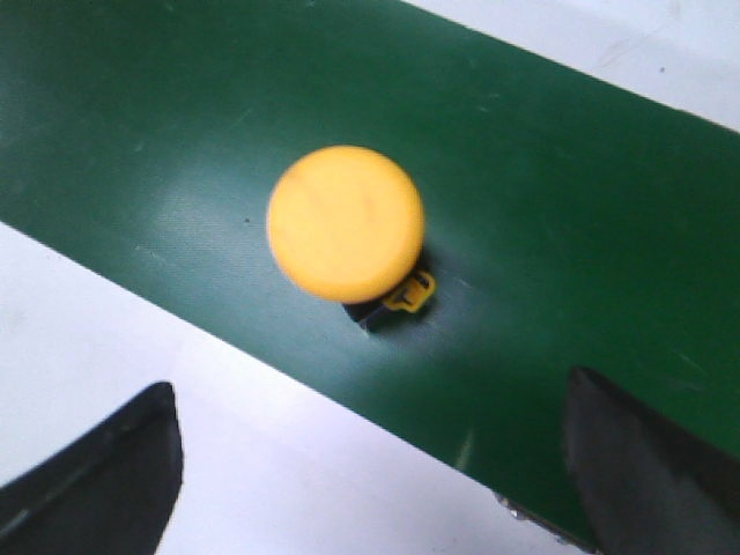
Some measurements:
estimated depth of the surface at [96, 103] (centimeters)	22.6
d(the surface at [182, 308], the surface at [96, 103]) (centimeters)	9.0
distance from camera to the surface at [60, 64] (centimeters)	23.1
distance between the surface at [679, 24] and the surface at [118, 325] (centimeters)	31.5
